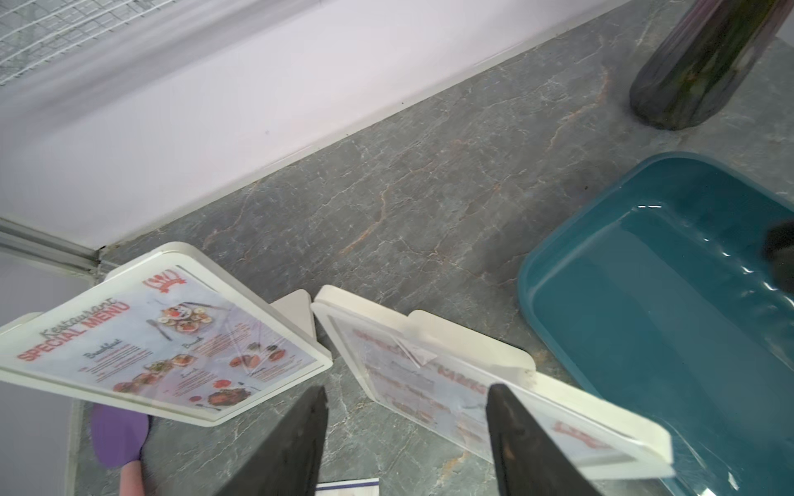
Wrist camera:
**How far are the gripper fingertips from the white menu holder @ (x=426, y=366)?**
5.5cm.

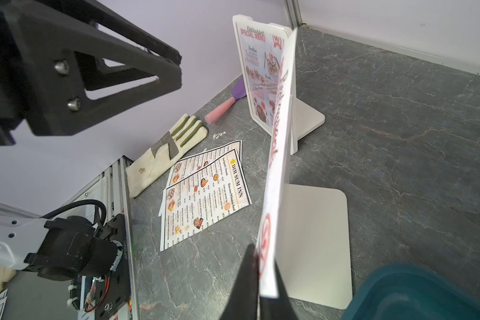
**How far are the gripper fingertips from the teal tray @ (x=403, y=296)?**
25.4cm.

